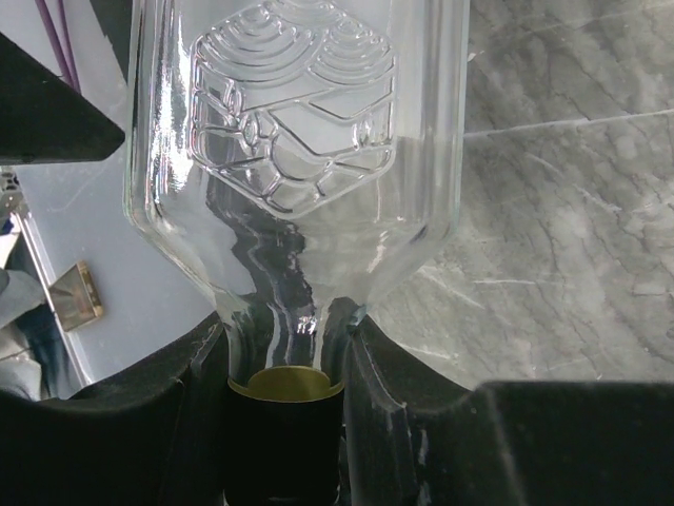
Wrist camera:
Q1. Work out how far the surface at (592, 139) is from the camera's viewpoint. Answer in cm. Reply in plain English.
A1. The surface at (592, 139) lies at roughly 20.2 cm from the camera.

Q2. Work out how far the surface at (321, 479) is from the camera's viewpoint. Answer in cm. Reply in plain English.
A2. The surface at (321, 479) lies at roughly 9.9 cm from the camera.

Q3. Work out how far the surface at (122, 151) is from the camera's viewpoint. Answer in cm. Reply in plain English.
A3. The surface at (122, 151) lies at roughly 44.5 cm from the camera.

Q4. Work out how far the surface at (80, 279) is from the camera's viewpoint. Answer in cm. Reply in plain English.
A4. The surface at (80, 279) lies at roughly 57.1 cm from the camera.

